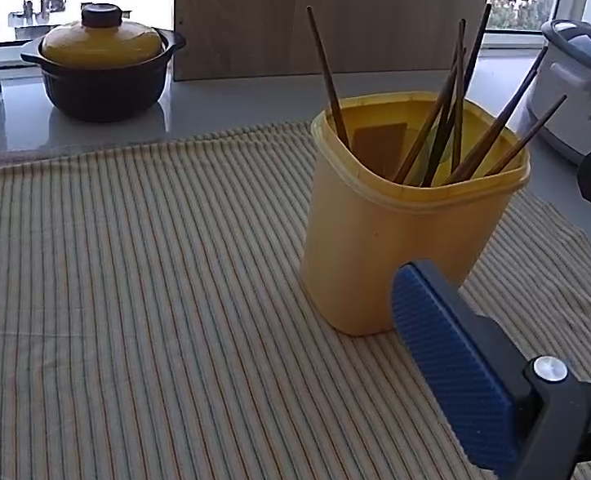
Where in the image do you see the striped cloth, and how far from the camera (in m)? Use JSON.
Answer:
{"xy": [144, 255], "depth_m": 0.393}

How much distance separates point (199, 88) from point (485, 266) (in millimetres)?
427

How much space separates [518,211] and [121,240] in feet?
1.341

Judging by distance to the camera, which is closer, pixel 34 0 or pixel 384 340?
pixel 384 340

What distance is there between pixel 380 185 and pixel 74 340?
22.2 cm

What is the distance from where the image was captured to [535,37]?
3.359 ft

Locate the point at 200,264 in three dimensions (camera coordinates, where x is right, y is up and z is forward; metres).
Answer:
(-0.074, -0.020, 0.397)

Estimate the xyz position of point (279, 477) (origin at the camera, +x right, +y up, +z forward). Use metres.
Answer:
(-0.002, -0.142, 0.278)

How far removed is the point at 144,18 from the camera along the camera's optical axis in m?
0.677

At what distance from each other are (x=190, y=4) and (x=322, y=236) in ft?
1.352

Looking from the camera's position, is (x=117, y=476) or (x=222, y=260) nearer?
(x=117, y=476)

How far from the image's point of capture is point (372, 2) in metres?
0.691

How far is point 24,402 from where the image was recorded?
0.273 metres

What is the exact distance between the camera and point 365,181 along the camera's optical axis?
27.6 cm

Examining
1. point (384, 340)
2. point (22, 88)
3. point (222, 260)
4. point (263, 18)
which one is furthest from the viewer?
point (263, 18)

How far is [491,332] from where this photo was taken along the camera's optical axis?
8.8cm

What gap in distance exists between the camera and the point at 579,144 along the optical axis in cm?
57.8

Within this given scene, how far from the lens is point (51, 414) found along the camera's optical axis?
27.4cm
